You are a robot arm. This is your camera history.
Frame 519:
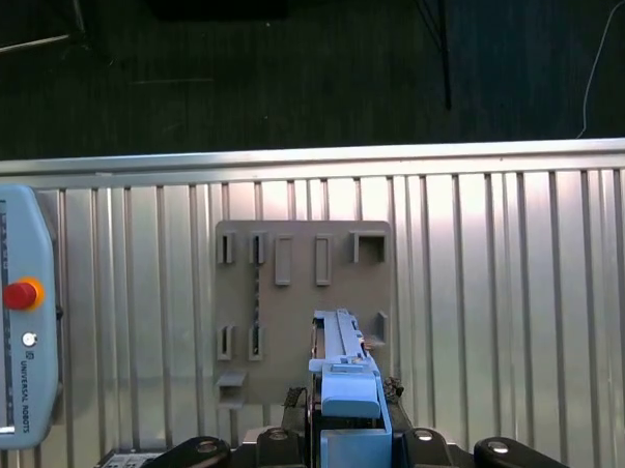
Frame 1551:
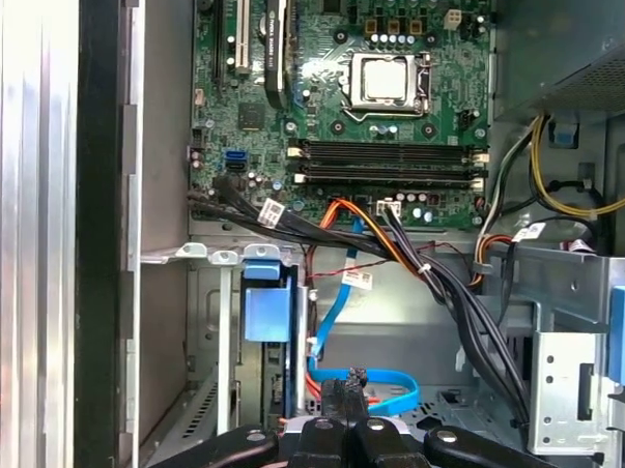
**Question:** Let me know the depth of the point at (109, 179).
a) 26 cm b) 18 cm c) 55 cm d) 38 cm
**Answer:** b)

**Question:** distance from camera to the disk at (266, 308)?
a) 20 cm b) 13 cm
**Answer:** a)

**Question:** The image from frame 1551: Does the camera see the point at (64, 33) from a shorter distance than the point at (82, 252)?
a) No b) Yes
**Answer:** a)

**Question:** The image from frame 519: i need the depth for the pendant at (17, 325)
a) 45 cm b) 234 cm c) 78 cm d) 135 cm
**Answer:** a)

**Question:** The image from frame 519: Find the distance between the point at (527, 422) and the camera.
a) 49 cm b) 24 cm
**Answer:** a)

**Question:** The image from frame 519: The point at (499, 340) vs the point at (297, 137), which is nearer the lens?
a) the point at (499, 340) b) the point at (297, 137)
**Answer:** a)

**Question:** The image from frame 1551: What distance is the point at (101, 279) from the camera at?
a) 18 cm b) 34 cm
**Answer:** a)

